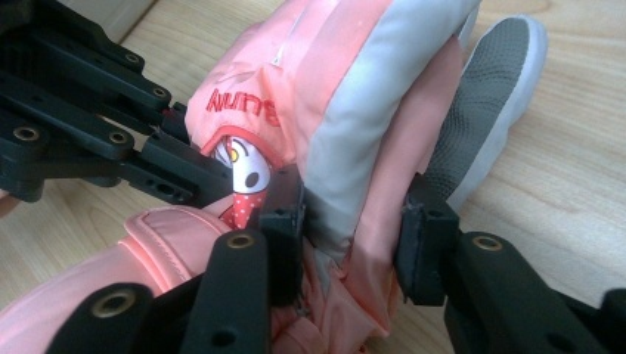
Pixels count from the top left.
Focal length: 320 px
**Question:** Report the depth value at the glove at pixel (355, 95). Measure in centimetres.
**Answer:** 6.7

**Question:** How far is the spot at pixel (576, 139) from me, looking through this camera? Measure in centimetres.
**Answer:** 13.4

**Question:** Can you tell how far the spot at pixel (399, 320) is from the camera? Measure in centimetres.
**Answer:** 12.7

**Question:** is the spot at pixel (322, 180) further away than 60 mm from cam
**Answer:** yes

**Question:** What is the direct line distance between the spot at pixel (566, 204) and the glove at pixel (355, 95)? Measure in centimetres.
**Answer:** 11.3

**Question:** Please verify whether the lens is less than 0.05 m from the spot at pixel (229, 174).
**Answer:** no

